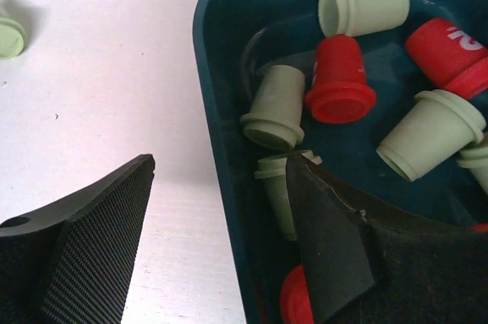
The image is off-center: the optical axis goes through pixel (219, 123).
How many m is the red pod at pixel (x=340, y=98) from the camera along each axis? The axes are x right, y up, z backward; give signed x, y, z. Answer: [0.063, 0.013, -0.172]
